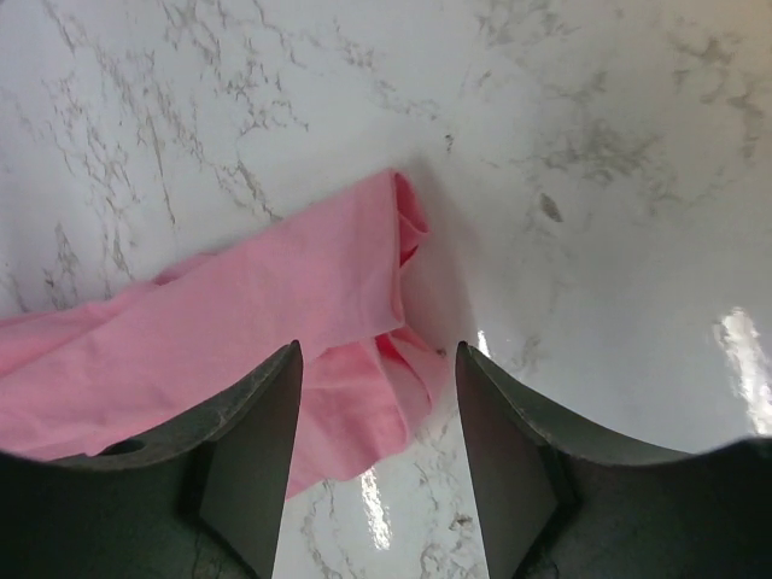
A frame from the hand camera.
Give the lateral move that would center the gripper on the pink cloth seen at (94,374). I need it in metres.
0.174 m left
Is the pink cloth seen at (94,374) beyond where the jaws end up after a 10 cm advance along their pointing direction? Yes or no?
no
